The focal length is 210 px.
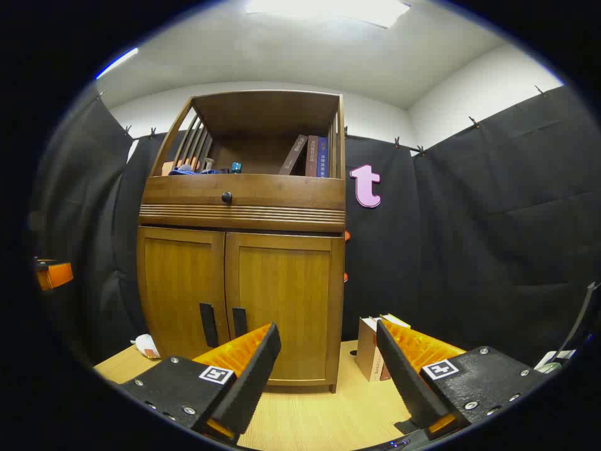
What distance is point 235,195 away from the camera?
49.0 centimetres

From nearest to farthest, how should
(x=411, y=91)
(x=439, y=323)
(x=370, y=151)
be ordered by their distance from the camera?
(x=439, y=323)
(x=370, y=151)
(x=411, y=91)

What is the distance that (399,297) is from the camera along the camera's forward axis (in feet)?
3.453

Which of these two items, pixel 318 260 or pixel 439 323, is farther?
pixel 439 323

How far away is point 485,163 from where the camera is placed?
0.673 metres

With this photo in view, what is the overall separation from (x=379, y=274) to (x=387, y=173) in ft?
2.444

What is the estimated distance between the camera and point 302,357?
0.441 m

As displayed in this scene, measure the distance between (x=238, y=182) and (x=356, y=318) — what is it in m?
1.037

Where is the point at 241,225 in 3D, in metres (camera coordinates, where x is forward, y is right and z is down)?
(0.477, -0.145, 0.000)

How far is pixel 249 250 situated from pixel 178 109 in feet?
5.613

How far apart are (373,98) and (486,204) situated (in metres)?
2.348

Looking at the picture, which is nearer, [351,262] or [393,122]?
[351,262]

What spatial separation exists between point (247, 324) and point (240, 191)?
0.386 metres

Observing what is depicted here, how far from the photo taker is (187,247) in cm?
46.0

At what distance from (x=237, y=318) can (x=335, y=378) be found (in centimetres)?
36.5

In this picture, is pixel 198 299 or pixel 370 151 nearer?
pixel 198 299

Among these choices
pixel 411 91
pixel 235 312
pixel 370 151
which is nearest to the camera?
pixel 235 312

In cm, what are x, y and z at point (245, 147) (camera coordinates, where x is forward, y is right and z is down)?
(96.0, -30.1, -46.2)

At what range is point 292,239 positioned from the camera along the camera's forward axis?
0.480 metres

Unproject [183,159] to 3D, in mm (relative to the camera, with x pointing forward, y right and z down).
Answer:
(712, -507, -317)

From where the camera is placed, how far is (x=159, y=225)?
46.0 centimetres

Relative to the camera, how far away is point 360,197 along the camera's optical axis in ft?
3.788

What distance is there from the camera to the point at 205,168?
87.4 centimetres
